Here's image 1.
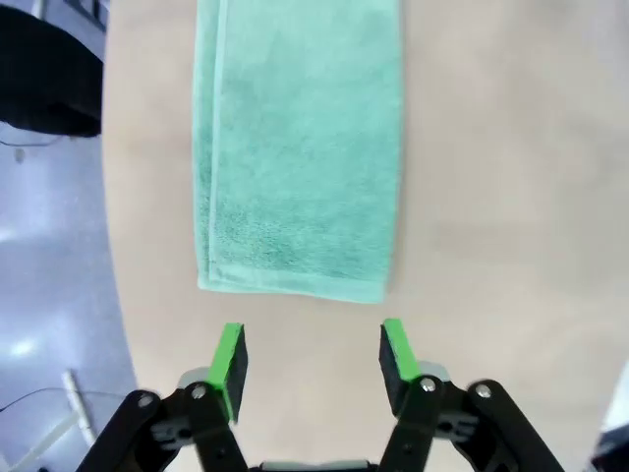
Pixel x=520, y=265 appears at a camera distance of 295mm.
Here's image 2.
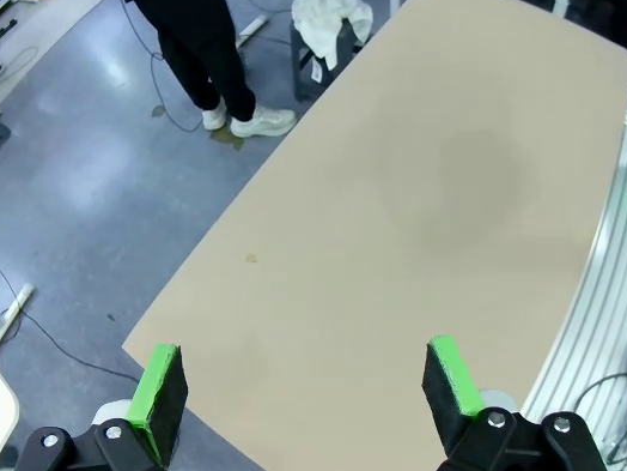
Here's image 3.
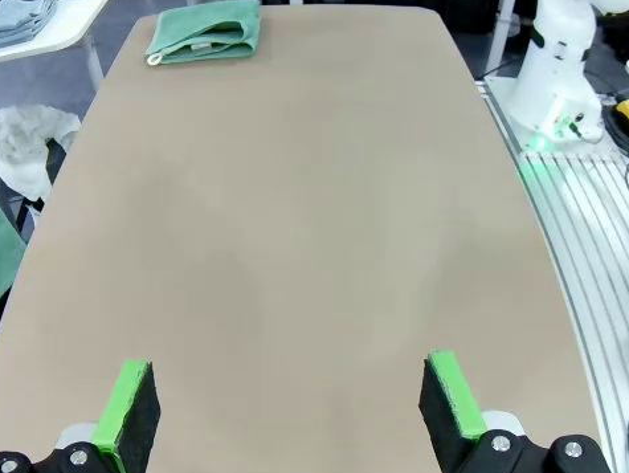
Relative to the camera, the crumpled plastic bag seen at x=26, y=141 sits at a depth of 1243mm.
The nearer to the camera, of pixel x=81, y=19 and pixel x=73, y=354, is pixel x=73, y=354.
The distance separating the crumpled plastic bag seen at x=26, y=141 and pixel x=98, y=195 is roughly 945mm.
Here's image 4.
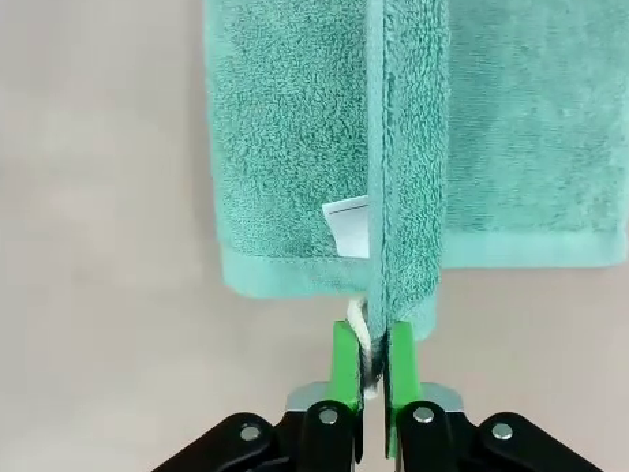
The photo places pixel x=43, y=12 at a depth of 198mm.
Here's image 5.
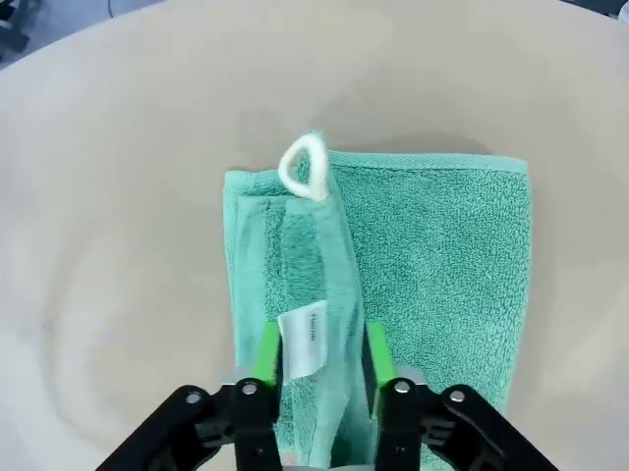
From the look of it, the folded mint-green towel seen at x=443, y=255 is 159mm from the camera.
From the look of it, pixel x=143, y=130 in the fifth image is 200mm from the camera.
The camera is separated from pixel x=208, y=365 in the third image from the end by 415mm.
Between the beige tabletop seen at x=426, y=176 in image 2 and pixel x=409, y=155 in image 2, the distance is 55mm.
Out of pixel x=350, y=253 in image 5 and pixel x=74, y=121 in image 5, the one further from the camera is pixel x=74, y=121 in image 5.
